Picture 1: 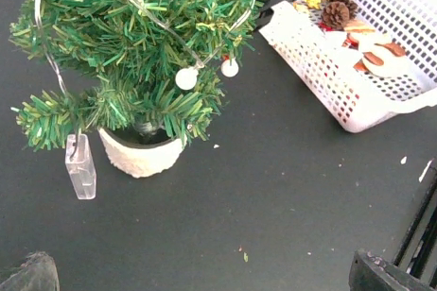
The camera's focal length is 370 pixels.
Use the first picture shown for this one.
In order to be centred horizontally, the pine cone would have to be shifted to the left.
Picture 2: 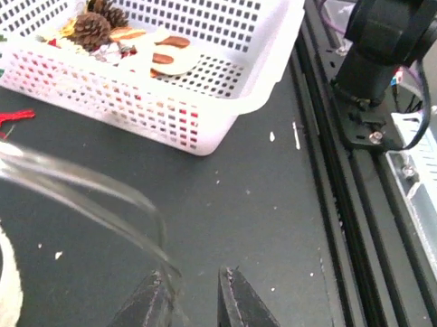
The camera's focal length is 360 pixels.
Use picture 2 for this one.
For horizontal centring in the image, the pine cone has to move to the right.
